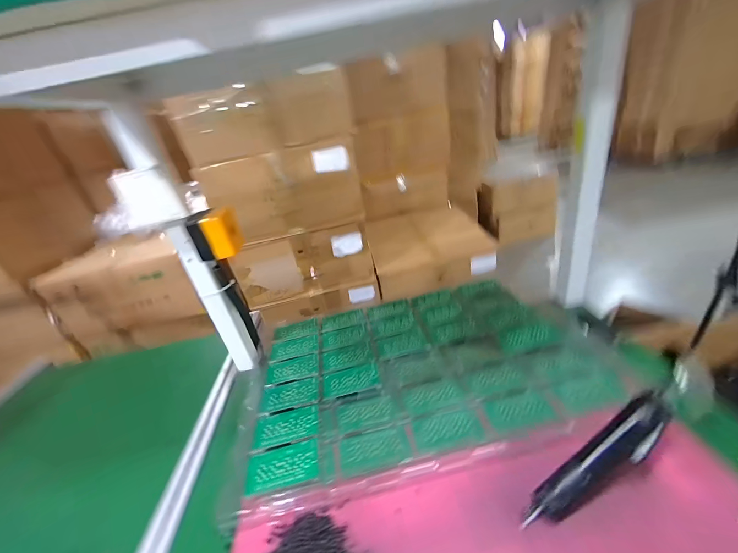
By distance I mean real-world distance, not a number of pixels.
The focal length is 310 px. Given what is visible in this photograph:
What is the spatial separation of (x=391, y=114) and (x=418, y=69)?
0.217 m

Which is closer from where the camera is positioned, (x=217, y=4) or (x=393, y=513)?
(x=393, y=513)

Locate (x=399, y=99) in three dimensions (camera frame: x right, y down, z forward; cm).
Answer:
(14.9, -85.9, 150.9)

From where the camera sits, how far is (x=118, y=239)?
60.95 inches

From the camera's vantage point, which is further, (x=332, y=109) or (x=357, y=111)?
(x=357, y=111)

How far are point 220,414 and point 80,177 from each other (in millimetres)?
1486

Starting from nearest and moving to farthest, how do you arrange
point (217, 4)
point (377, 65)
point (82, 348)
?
point (217, 4) < point (82, 348) < point (377, 65)

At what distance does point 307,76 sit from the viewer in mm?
886

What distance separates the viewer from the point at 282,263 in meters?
1.176

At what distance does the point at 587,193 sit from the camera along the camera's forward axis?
1.942 ft

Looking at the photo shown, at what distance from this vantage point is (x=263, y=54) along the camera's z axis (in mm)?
825

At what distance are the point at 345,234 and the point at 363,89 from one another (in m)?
0.777

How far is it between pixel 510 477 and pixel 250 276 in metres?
1.034

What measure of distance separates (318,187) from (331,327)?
530 mm

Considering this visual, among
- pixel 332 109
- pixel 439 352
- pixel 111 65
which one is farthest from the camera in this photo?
pixel 332 109

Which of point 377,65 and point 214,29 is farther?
point 377,65

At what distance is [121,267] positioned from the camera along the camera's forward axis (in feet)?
3.714

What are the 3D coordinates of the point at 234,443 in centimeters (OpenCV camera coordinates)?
(-22.9, 28.6, 53.1)

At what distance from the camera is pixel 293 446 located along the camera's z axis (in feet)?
1.594

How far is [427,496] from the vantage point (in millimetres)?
406

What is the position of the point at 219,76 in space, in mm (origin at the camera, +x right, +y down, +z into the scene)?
(-413, -552, 860)

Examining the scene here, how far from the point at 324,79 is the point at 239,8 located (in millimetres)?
250

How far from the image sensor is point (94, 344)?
4.016 feet
